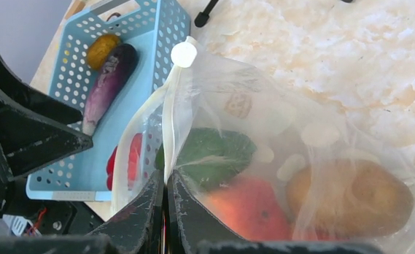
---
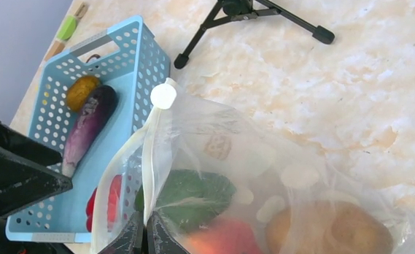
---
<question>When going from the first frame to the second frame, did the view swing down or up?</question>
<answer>up</answer>
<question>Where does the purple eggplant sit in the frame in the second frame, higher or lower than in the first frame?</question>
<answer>lower</answer>
